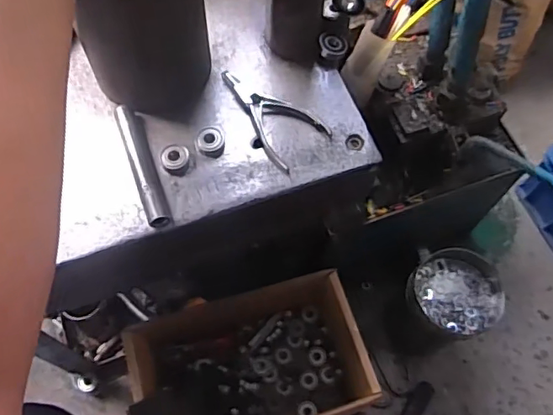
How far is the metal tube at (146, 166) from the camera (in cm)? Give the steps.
Opposite edges: (125, 106), (162, 227)
Physical span across the line of sight: about 12.9 cm
Span in the image = sqrt((162 - 125)^2 + (227 - 106)^2) = 127 px
Focal length: about 540 px
Distance from the camera = focal length * physical span / span in the image = 540 * 12.9 / 127 = 54.9 cm
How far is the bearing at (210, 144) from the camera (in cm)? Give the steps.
Opposite edges: (210, 127), (210, 157)
Physical span across the line of sight: about 3.3 cm
Span in the image = 157 - 127 = 30 px
Distance from the camera = focal length * physical span / span in the image = 540 * 3.3 / 30 = 59.4 cm
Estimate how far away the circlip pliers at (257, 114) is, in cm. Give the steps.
Opposite edges: (221, 73), (331, 137)
Physical span across the line of sight: about 13.8 cm
Span in the image = sqrt((331 - 221)^2 + (137 - 73)^2) = 127 px
Distance from the camera = focal length * physical span / span in the image = 540 * 13.8 / 127 = 58.7 cm
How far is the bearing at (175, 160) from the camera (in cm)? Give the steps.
Opposite edges: (174, 144), (175, 175)
Physical span across the line of sight: about 3.2 cm
Span in the image = sqrt((175 - 174)^2 + (175 - 144)^2) = 31 px
Distance from the camera = focal length * physical span / span in the image = 540 * 3.2 / 31 = 55.7 cm
